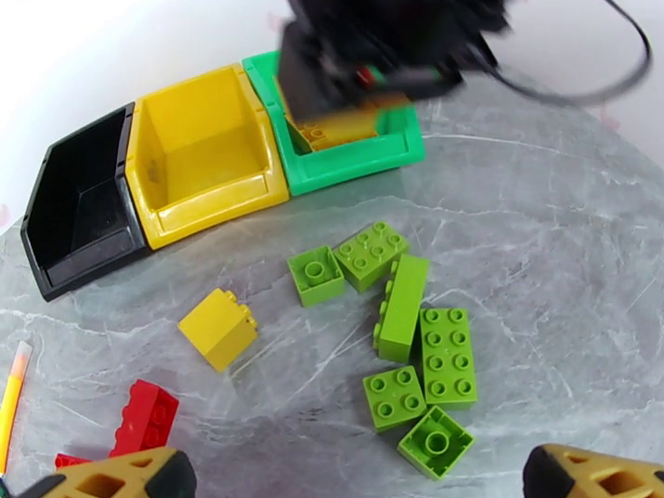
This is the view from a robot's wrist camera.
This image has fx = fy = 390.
Operator: If the yellow bin at (202, 169) were pushed to the right in the image, would it end up nearer the photo's centre?
Robot: yes
Operator: Starting from the centre of the picture, which direction leads toward the yellow bin at (202, 169), left or right?
Robot: left
